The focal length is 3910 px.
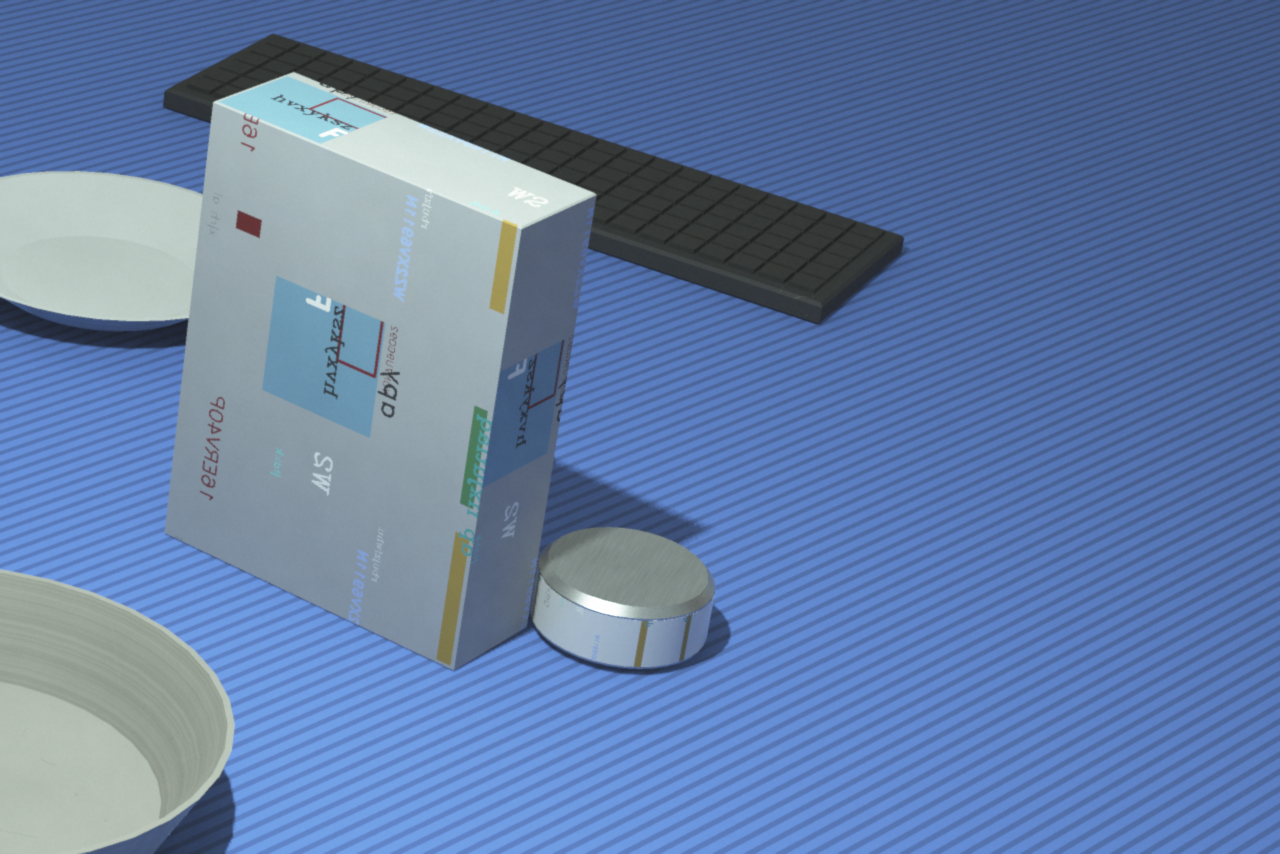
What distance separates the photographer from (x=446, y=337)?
1752 mm

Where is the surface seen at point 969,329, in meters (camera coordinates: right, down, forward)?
(0.190, -0.056, 2.248)

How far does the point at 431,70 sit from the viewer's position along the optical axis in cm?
248.0

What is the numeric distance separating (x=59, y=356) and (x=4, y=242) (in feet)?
0.413

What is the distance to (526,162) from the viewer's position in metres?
2.332

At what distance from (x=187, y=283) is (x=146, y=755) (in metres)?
0.491

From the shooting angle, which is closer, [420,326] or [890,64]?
[420,326]

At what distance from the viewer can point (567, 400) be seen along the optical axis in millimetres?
2084

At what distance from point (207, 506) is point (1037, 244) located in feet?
2.289

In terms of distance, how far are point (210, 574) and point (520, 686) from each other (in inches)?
6.47

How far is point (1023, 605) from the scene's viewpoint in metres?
1.955

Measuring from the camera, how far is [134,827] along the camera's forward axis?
1645 mm

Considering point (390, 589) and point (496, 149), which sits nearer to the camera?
point (390, 589)

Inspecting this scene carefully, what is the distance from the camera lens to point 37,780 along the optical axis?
1.666m

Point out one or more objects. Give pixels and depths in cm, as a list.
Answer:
- plate (98, 249): 215.3 cm
- box (375, 365): 178.0 cm

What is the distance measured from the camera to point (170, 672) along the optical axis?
1.703 m

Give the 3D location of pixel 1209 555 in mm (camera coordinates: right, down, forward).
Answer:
(297, 67, 2037)

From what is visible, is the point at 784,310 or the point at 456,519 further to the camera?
the point at 784,310
